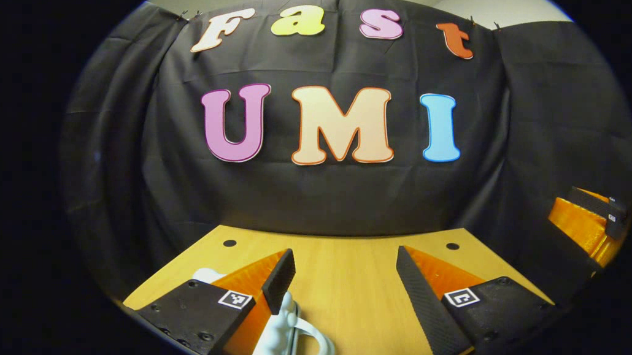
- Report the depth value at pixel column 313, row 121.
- 61.9 cm.
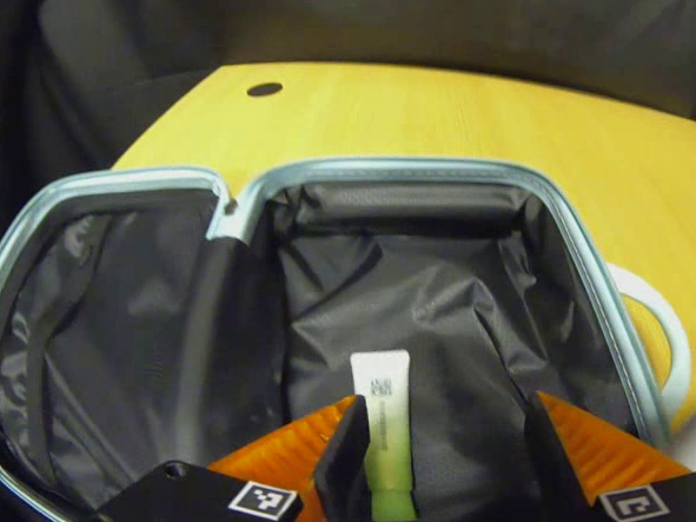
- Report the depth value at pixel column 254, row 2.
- 47.6 cm.
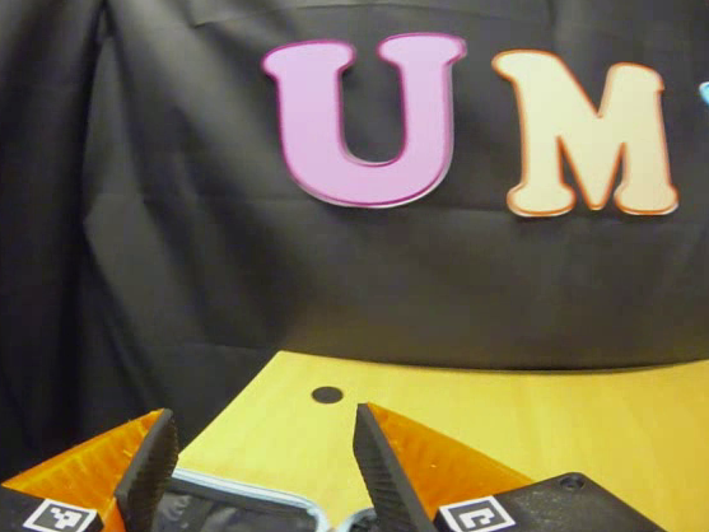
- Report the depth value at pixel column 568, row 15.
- 47.9 cm.
